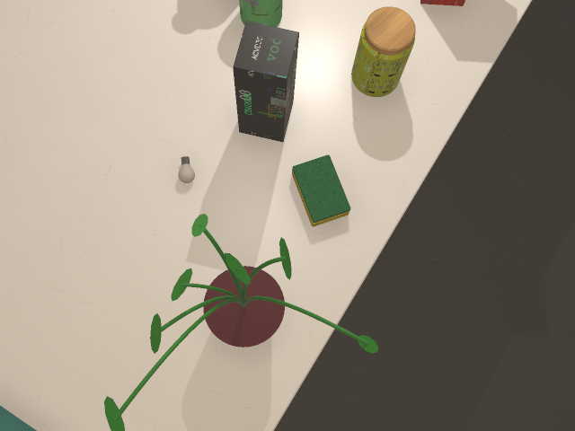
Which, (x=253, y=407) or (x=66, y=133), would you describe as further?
(x=66, y=133)

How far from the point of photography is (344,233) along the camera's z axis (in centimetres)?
94.9

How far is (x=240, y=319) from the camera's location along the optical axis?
32.37 inches

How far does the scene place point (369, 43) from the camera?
0.890 meters

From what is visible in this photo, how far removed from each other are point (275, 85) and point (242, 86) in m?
0.048

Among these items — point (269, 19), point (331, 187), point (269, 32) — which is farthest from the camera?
point (269, 19)

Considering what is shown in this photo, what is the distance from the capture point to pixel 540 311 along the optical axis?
160.1cm

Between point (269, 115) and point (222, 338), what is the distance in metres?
0.302

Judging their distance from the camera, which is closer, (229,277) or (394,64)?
(229,277)

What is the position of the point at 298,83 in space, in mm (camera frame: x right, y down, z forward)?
(17, -198, 1012)

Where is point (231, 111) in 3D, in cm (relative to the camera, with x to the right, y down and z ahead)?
(-8.2, -15.2, 99.6)

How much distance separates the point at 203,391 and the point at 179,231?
220 millimetres

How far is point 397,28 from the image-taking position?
889 millimetres

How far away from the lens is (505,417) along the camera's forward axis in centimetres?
153.1

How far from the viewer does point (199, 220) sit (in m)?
0.606

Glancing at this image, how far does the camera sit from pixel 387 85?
3.189 ft

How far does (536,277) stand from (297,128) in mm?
902
